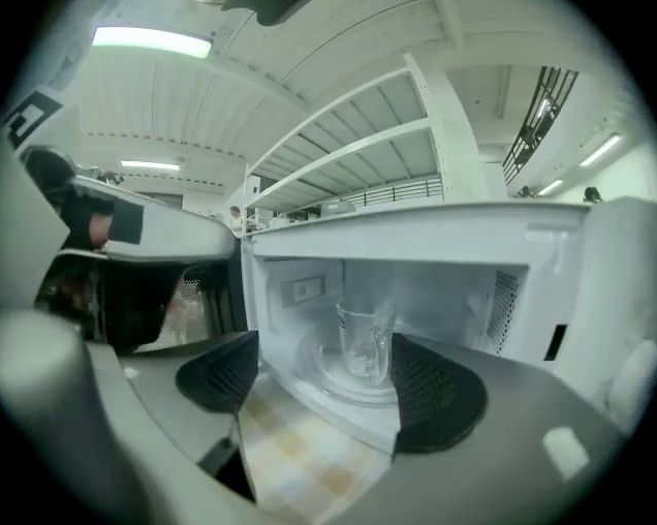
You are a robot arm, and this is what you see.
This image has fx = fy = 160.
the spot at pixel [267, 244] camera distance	18 centimeters.
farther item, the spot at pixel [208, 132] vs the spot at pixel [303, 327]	The spot at pixel [208, 132].
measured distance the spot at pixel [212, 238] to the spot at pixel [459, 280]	37 centimeters.
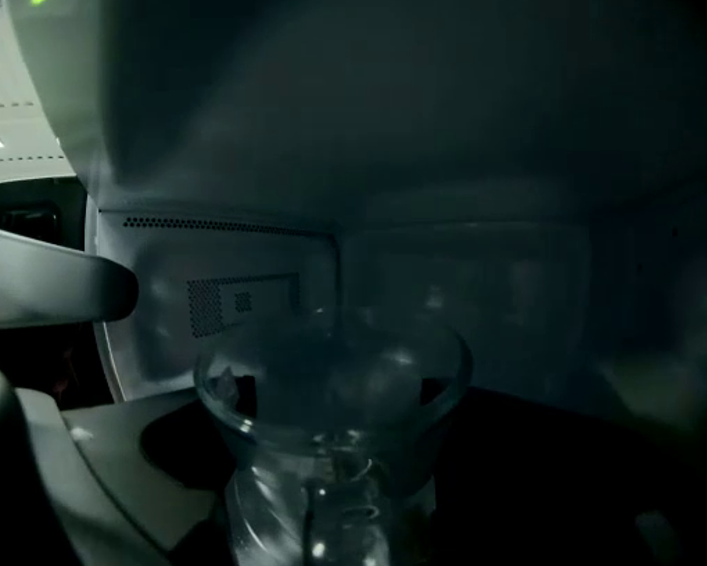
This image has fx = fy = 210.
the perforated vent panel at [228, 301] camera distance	19 centimeters.
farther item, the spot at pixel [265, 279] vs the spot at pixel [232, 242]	The spot at pixel [265, 279].
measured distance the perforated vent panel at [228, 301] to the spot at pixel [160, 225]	10 centimeters.
